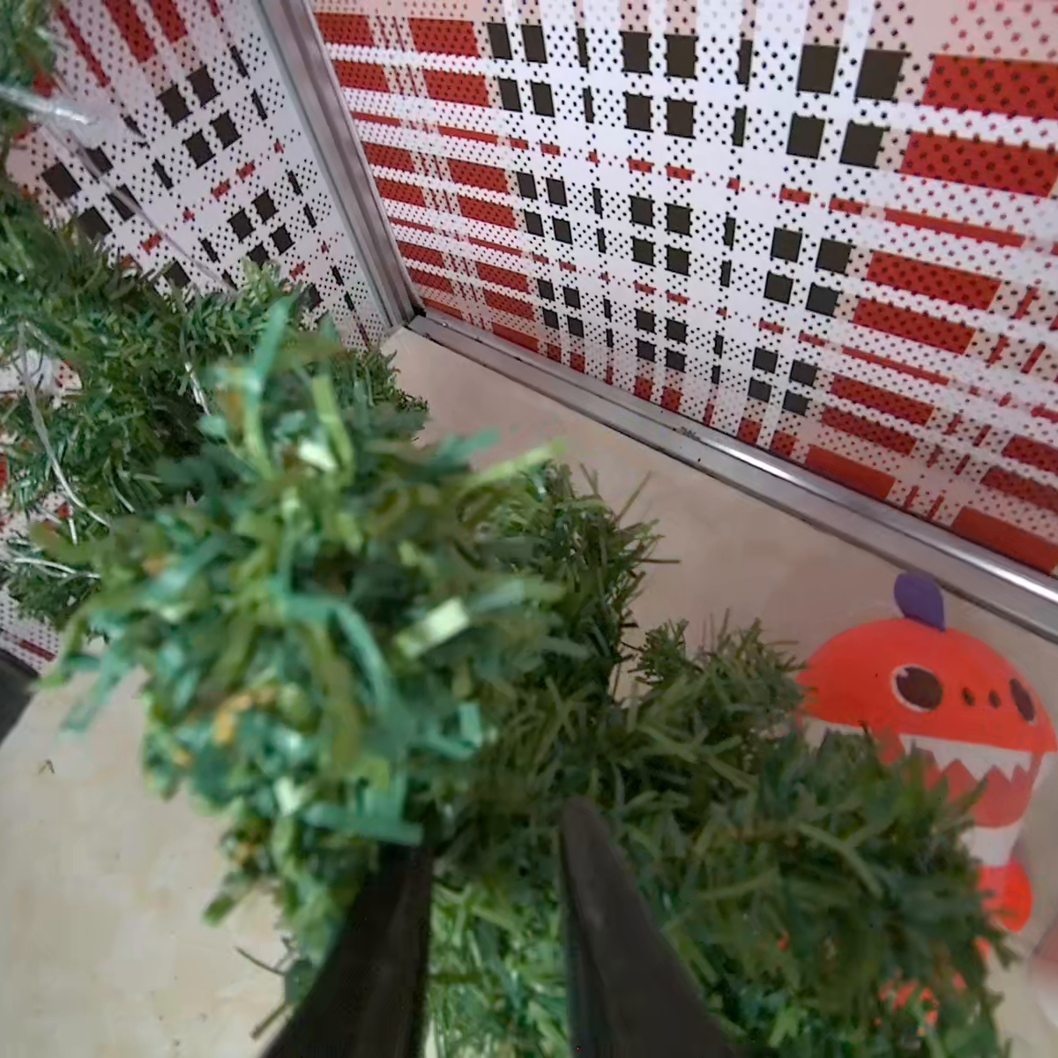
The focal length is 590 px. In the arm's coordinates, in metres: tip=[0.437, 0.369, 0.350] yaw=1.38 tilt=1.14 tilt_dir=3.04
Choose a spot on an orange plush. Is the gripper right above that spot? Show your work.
Orange plush: pixel (907, 681)
Going straight down, the gripper lands at: (599, 980)
Offset right in the picture ≈ 0.178 m
Offset up in the picture ≈ 0.115 m
Picture right, in the arm's axes = (cos(yaw), sin(yaw)) = (cos(1.38), sin(1.38)) = (0.190, 0.982)
Picture up, in the arm's axes = (-sin(yaw), cos(yaw)) = (-0.982, 0.190)
Move = offset right * picture right + offset up * picture up = 0.178 * (0.190, 0.982) + 0.115 * (-0.982, 0.190) = (-0.079, 0.197) m
Target = tip + move = (0.437, 0.369) + (-0.079, 0.197) = (0.358, 0.566) m
Length of the move = sqrt((-0.079)^2 + 0.197^2) = 0.212 m
Lined up (within 0.02 m)? 0.212 >= 0.02, so no
